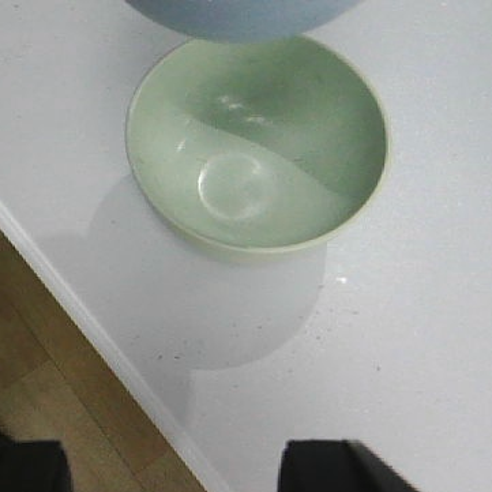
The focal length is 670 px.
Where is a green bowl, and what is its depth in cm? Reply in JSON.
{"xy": [259, 143], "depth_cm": 39.0}
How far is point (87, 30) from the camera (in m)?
0.44
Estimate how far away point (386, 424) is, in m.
0.35
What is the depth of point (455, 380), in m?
0.36
